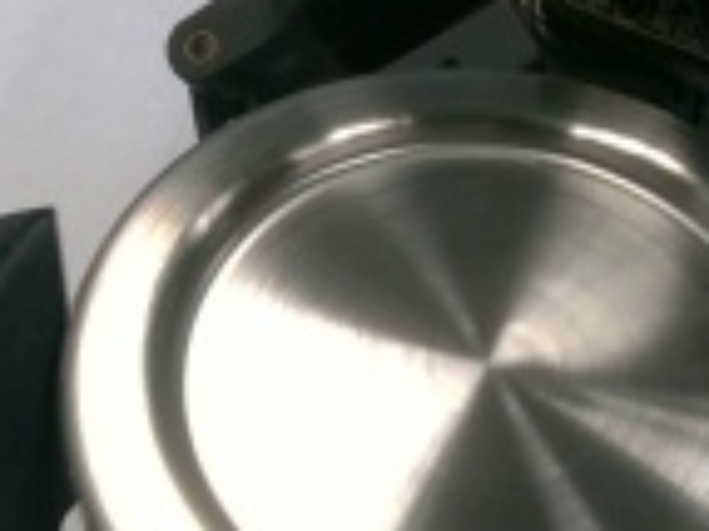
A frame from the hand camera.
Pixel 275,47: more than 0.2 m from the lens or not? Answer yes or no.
no
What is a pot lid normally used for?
Covering a pot while cooking
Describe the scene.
A large, round, brushed-metal object with a raised rim fills most of the view, with bright reflections fanning out from its centre. Dark mechanical-looking parts are visible behind it at the top, and another dark shape is at the left edge. The background at the upper left is a plain, pale surface.
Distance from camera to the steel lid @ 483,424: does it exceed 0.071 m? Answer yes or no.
yes
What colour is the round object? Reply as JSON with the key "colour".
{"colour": "silver"}
